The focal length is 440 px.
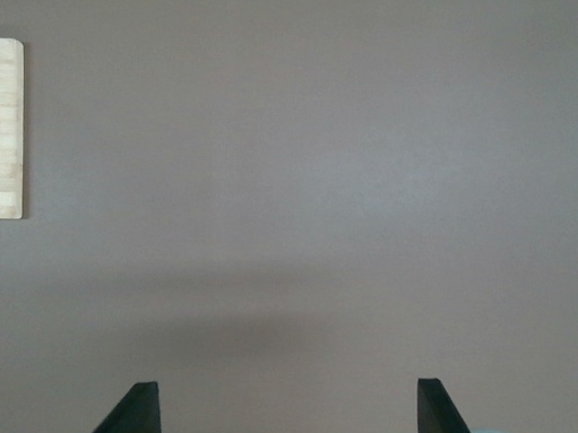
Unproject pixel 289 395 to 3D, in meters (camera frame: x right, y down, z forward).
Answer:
(0.000, 0.247, 0.597)

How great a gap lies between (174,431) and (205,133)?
413 millimetres

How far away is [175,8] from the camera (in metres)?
0.607

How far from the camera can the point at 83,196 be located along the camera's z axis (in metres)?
0.617

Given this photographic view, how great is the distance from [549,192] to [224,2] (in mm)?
510

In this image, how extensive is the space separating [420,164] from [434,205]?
2.31 inches

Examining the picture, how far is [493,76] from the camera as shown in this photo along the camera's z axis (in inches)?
22.67

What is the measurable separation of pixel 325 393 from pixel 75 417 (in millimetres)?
350

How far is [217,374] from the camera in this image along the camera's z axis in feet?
1.983

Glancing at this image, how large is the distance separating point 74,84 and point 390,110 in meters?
0.432

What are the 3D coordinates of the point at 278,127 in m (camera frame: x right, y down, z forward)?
(-0.013, -0.120, 0.597)

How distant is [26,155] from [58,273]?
0.166 meters

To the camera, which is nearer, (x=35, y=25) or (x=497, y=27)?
(x=497, y=27)

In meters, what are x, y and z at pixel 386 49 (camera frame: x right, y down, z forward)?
(0.132, -0.225, 0.586)

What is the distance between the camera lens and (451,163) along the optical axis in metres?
0.580

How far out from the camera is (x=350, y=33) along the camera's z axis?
23.22 inches

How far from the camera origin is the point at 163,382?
0.609 meters

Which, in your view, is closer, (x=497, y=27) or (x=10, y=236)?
(x=497, y=27)

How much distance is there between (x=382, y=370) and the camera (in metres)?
0.588

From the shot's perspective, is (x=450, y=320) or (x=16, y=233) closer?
(x=450, y=320)

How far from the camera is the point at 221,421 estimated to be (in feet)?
1.982
